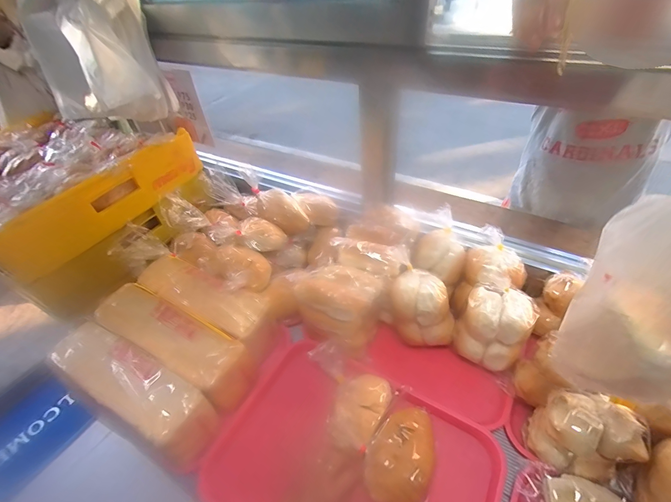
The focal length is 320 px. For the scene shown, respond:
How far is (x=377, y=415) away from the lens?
1.679ft

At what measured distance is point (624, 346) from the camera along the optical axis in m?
0.301

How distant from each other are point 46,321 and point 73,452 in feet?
2.470

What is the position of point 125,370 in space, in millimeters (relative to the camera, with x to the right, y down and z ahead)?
(-345, 197, 531)

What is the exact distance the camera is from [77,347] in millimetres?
565

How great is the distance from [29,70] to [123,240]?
568mm

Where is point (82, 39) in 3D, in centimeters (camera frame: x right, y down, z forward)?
(-46.5, -39.0, 59.6)

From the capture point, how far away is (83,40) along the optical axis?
599 mm

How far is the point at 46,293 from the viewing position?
29.17 inches

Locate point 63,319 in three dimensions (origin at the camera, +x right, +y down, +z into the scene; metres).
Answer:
(-0.675, 0.171, 0.803)

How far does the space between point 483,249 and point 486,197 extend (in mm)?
1527

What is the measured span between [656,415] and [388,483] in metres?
0.363

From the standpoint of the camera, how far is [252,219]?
715 mm

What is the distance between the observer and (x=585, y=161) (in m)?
0.748

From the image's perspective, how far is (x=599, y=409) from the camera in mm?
430

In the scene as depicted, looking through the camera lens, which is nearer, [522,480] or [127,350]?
[522,480]

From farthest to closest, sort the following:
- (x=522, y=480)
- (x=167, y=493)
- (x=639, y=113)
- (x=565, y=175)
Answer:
1. (x=167, y=493)
2. (x=565, y=175)
3. (x=639, y=113)
4. (x=522, y=480)

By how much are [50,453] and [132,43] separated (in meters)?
1.531

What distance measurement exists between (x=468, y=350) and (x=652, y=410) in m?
0.240

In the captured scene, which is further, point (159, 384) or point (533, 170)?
point (533, 170)

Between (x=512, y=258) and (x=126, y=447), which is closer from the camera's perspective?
(x=512, y=258)

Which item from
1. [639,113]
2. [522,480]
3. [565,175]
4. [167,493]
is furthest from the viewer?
[167,493]

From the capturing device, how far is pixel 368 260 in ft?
2.086
